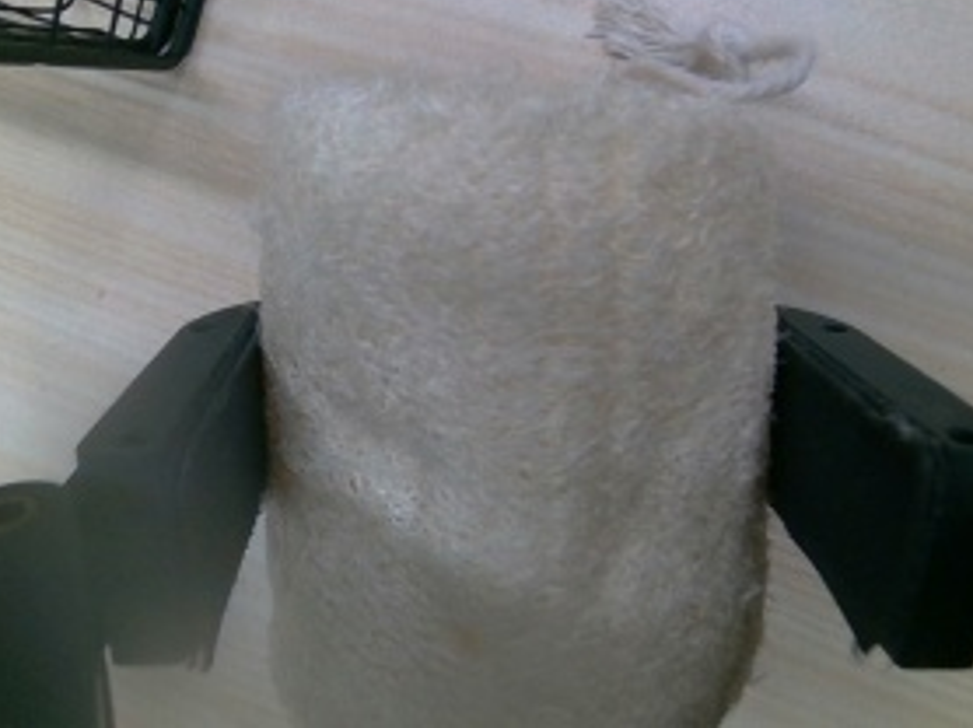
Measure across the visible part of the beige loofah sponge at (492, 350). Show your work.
Physical size ≈ 5.5 cm
Edge pixels: (264, 331), (770, 374)
Size in the image = √((770 - 264)² + (374 - 331)²) = 508 px
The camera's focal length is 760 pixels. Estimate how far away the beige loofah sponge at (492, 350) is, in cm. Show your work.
Distance from the camera = focal length · physical size / size in the image = 760 · 5.5 / 508 = 8.2 cm
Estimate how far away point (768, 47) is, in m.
0.117
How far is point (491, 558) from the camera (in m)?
0.078
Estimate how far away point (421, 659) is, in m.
0.081
